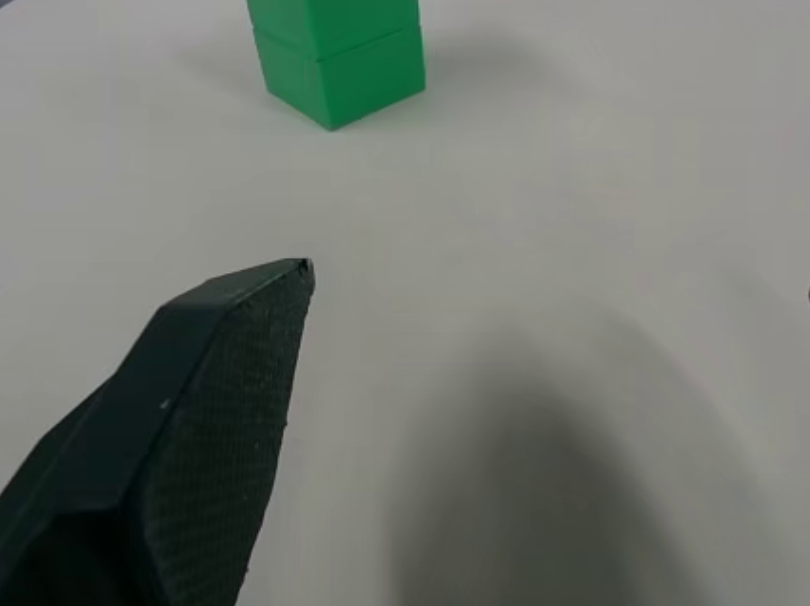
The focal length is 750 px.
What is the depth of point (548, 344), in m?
0.15
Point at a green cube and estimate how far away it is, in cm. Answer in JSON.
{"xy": [329, 21], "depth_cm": 19.9}
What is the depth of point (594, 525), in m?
0.12
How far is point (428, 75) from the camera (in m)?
0.24
